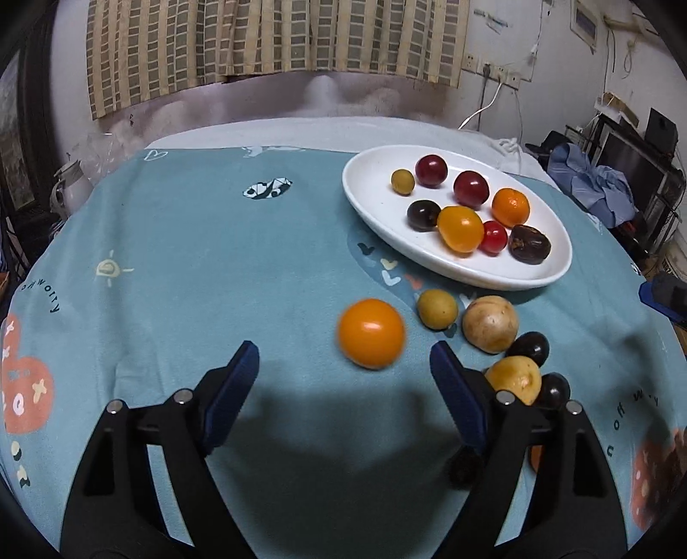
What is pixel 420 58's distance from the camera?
618 millimetres

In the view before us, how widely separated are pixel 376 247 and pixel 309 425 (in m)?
0.14

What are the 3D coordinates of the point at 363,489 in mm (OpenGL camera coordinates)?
(10, -105, -97)

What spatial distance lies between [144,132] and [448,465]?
1.29 meters

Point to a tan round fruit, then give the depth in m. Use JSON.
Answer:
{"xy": [490, 324], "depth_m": 0.143}

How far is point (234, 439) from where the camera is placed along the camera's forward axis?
4.26 inches

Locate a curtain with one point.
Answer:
[258,43]

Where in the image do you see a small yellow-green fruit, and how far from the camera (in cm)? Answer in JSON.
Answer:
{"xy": [437, 308], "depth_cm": 15.5}

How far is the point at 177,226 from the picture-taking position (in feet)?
0.72

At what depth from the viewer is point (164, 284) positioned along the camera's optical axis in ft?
0.57

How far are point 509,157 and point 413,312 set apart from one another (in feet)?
1.50

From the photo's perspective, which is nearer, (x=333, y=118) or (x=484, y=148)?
(x=484, y=148)

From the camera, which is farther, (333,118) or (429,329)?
(333,118)

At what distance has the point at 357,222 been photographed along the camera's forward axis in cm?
23.4

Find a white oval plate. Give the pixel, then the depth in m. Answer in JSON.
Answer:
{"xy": [532, 271], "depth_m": 0.198}

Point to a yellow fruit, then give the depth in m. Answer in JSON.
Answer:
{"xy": [514, 379], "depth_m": 0.110}

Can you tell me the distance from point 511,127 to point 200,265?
135.4 cm

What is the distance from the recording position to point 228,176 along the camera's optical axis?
288 mm

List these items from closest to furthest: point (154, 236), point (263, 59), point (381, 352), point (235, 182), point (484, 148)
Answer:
point (381, 352) < point (154, 236) < point (235, 182) < point (484, 148) < point (263, 59)

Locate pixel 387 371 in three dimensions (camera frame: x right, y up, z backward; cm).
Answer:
(2.5, -5.7, -14.3)

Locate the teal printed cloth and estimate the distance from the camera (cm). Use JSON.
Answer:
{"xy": [215, 258], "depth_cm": 19.6}

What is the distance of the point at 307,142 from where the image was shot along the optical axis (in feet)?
1.28

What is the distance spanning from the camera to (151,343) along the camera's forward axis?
0.448 feet
